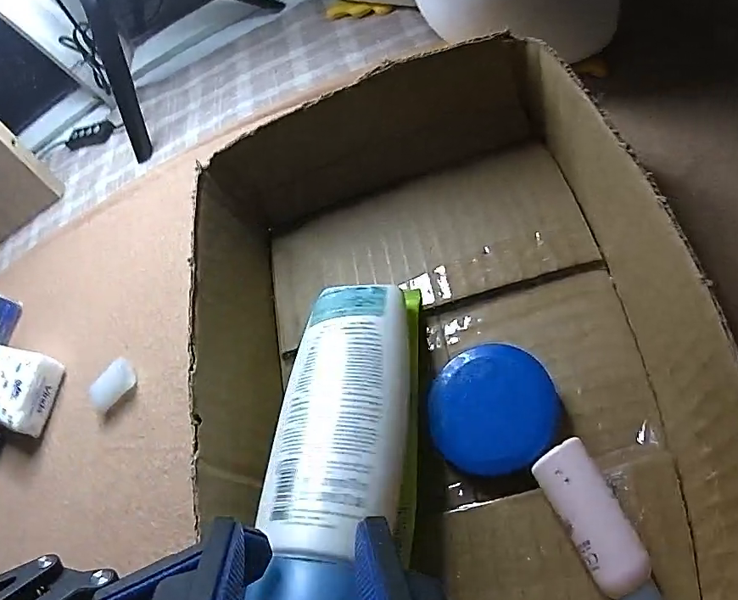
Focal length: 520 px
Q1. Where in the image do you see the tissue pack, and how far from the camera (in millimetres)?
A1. x=19, y=391, 282 mm

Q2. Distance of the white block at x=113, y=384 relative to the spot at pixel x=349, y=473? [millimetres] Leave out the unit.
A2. 181

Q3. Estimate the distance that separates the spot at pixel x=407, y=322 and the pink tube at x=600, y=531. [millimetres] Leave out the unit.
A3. 108

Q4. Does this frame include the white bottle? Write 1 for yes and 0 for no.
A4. 1

